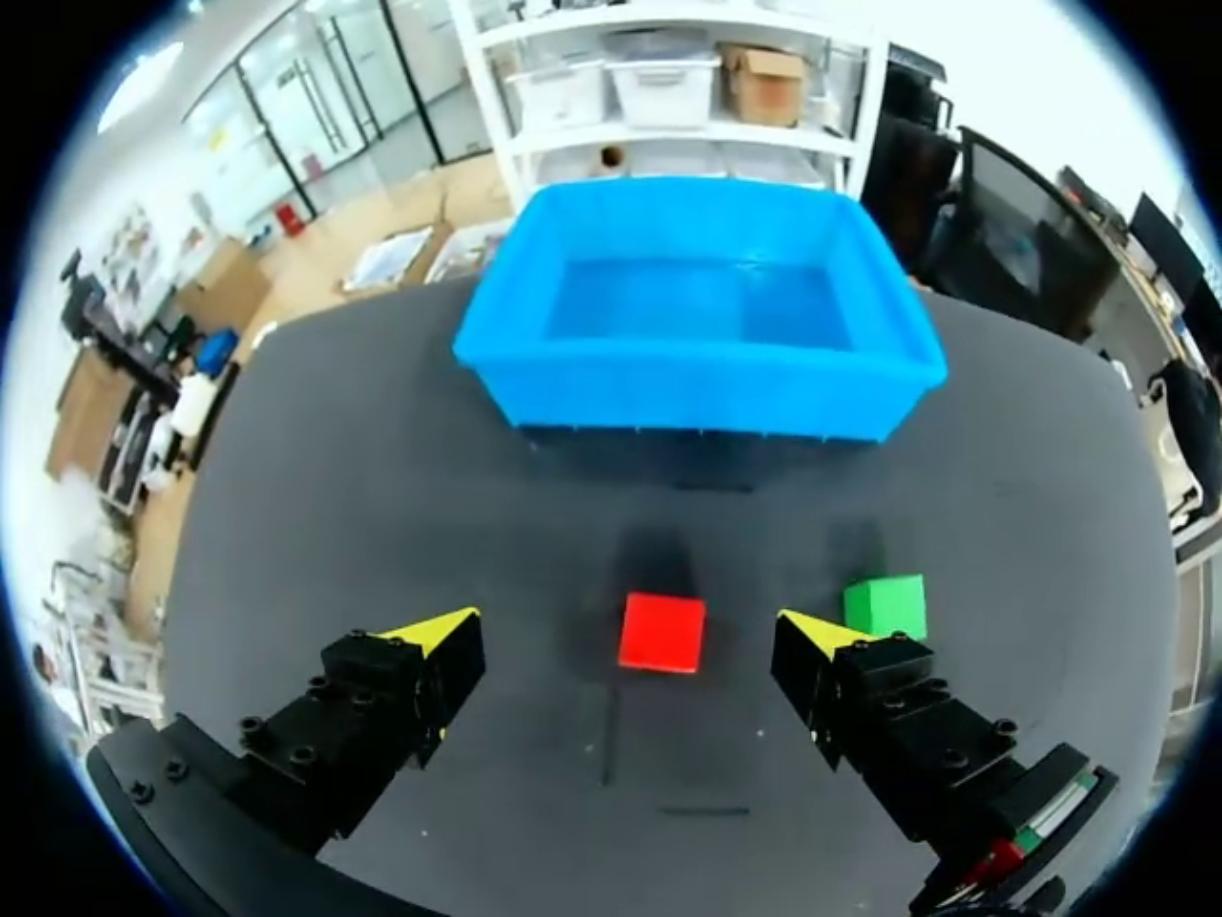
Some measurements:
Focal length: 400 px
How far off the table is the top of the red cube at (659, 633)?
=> about 2.9 centimetres
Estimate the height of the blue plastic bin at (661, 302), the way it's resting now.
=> about 7.1 centimetres
